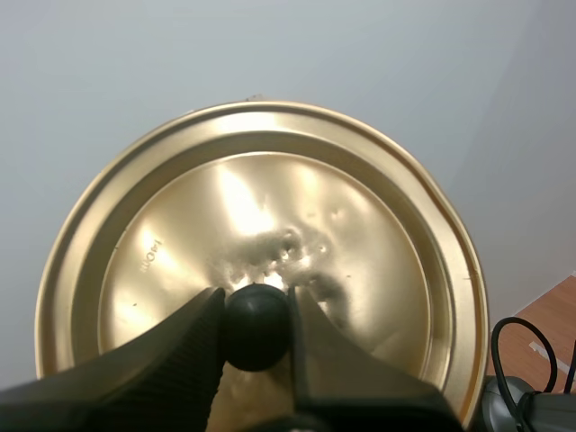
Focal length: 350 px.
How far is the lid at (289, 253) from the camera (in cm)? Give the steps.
Physical span ≈ 16.4 cm
Edges: (63, 227), (480, 275)
Span in pixels = √((480 − 63)² + (275 − 227)²) = 420 px
Distance = focal length × physical span / span in pixels = 350 × 16.4 / 420 = 13.7 cm
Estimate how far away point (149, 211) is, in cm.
14.8
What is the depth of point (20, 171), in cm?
36.4
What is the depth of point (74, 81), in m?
0.350
